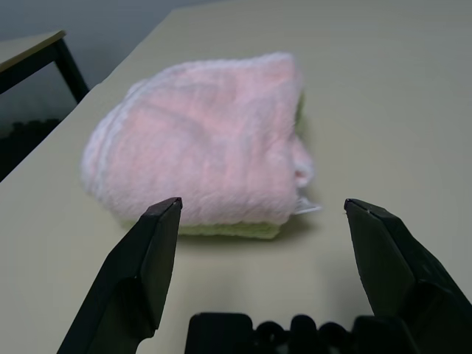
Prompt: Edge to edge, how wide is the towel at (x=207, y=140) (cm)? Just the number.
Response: 14.6

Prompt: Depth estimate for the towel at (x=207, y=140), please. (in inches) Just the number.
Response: 6.9

